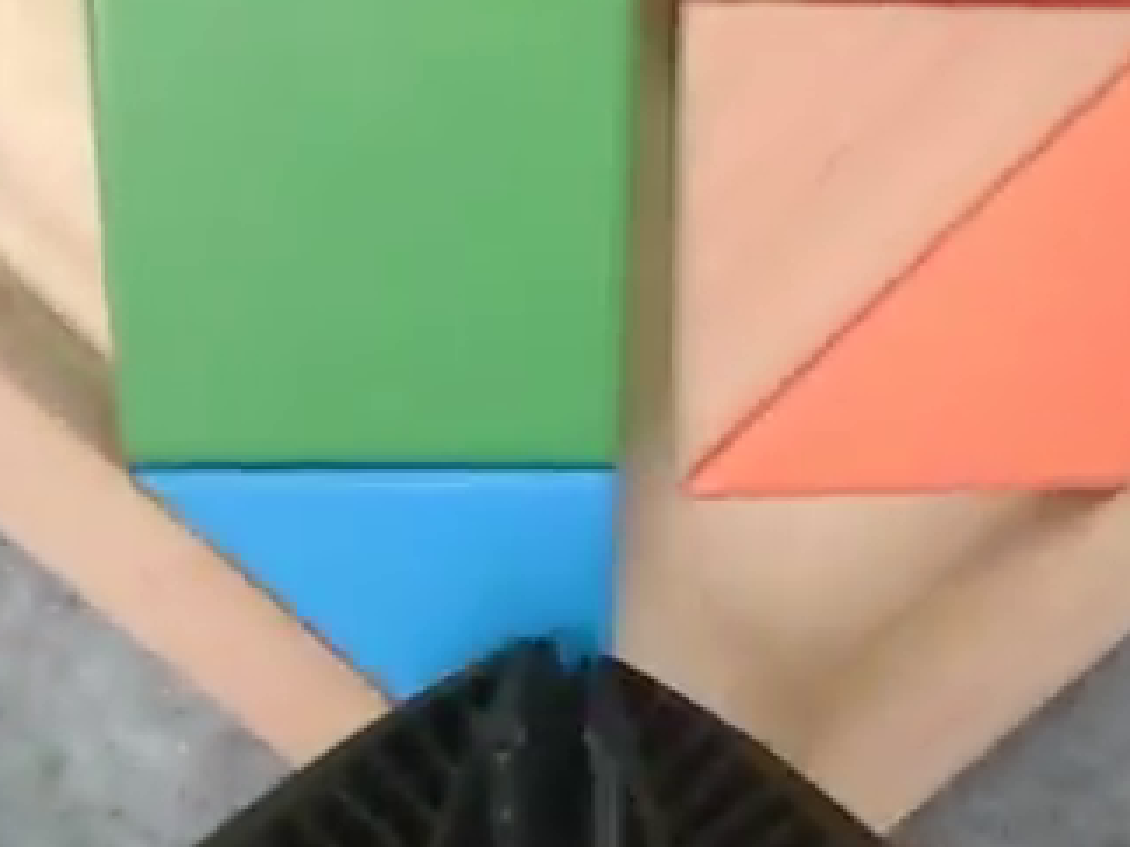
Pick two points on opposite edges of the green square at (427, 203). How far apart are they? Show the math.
Actual span ≈ 3.6 cm
Edge pixels: (103, 203), (627, 203)
Span in the image = 627 - 103 = 524 px
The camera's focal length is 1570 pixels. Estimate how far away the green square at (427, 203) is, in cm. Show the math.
Depth = focal length · actual span / span in the image = 1570 · 3.6 / 524 = 10.8 cm
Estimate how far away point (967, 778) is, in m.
0.13
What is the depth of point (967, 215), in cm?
11.7
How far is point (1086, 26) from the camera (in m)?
0.11
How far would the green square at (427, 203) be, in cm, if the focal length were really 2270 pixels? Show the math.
Depth = focal length · actual span / span in the image = 2270 · 3.6 / 524 = 15.6 cm
